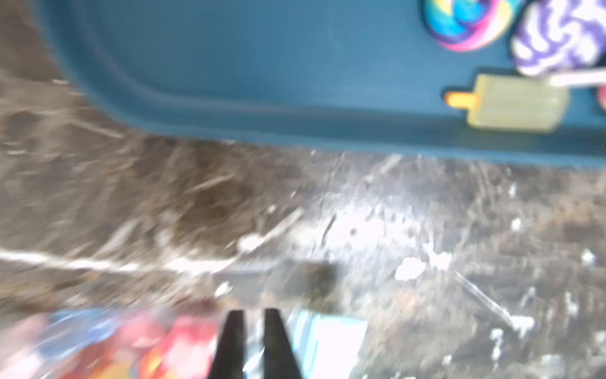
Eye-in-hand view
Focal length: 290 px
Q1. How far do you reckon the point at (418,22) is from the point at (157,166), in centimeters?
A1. The distance is about 9.2 centimeters.

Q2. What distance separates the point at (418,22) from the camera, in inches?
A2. Somewhere near 3.5 inches.

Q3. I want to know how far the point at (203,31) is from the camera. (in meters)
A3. About 0.079 meters.

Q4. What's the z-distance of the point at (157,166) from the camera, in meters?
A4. Close to 0.096 meters.

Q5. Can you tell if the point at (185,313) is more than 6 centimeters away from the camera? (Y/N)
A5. Y

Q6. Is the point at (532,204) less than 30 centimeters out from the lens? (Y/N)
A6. Y

